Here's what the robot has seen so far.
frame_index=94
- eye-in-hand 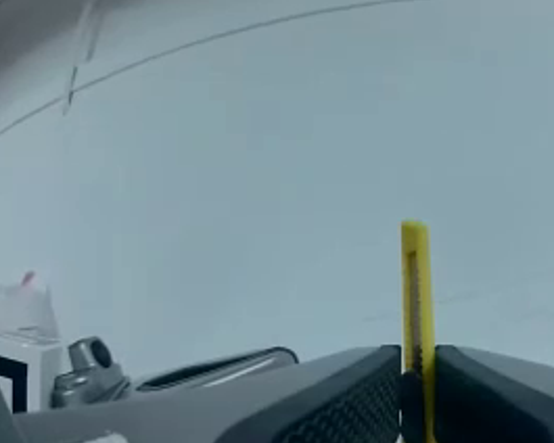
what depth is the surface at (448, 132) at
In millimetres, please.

819 mm or so.

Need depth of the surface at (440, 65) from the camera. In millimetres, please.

About 855 mm from the camera.

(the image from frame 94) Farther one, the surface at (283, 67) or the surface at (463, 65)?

The surface at (283, 67) lies farther out.

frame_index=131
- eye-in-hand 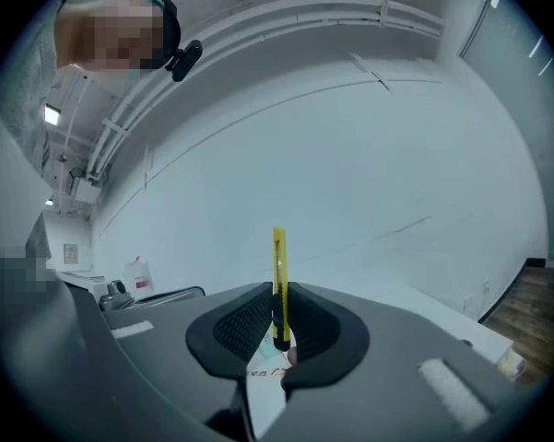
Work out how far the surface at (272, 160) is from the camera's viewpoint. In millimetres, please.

Around 795 mm.

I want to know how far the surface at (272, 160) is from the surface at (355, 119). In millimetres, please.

I'd say 596 mm.

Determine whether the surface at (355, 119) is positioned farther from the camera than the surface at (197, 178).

No

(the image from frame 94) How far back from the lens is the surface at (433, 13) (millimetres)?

Somewhere near 889 mm.

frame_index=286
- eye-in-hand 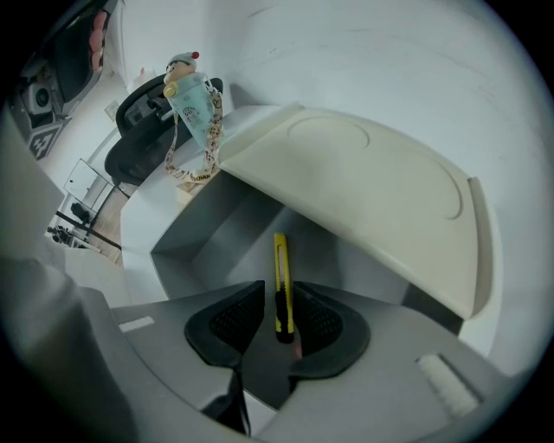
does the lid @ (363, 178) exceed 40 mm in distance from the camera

Yes

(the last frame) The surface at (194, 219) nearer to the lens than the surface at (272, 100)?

Yes

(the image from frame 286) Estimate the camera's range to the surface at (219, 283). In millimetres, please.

It's 130 mm away.

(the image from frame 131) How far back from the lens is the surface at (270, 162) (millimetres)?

It's about 799 mm away.

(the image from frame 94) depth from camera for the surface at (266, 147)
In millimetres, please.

Its depth is about 1026 mm.

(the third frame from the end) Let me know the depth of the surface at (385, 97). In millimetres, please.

Somewhere near 908 mm.

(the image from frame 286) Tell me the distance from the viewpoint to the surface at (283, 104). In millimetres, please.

The camera is 343 mm from the surface at (283, 104).

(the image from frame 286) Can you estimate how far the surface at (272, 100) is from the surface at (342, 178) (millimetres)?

Best guess: 461 mm.

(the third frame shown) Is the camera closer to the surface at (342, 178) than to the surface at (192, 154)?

Yes

